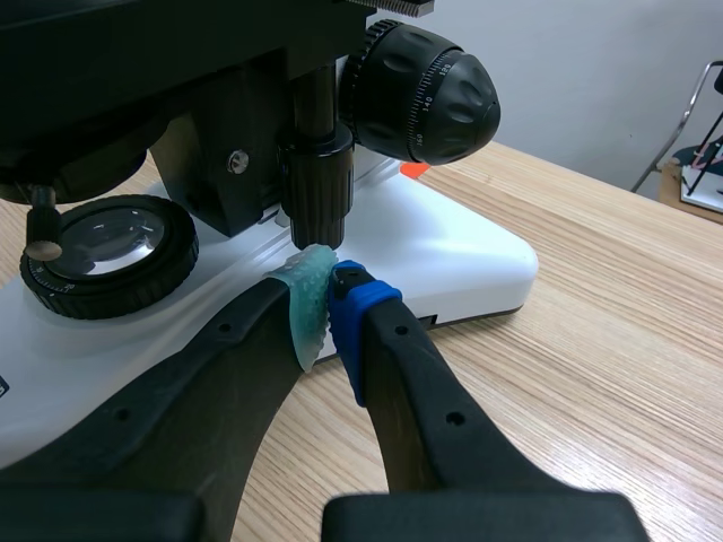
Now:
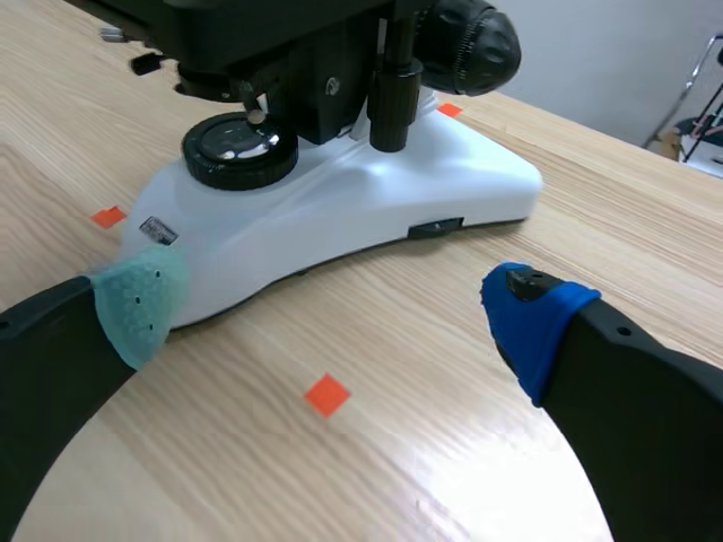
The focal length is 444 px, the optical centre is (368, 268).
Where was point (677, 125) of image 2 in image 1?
[676, 155]
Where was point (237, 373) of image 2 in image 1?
out of view
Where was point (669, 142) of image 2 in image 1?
[669, 174]
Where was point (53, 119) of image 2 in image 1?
out of view
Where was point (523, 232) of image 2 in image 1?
[515, 322]
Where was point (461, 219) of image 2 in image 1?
[434, 317]
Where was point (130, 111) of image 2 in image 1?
hidden
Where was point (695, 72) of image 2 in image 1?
[692, 101]
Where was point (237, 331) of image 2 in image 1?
hidden
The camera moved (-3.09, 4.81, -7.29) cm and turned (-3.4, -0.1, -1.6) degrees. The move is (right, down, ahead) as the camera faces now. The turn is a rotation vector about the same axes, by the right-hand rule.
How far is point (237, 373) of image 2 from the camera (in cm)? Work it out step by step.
In image 1: out of view, so can't triangulate
Estimated depth ≈ 24.8 cm
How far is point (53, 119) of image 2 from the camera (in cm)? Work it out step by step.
In image 1: out of view, so can't triangulate
Estimated depth ≈ 40.2 cm
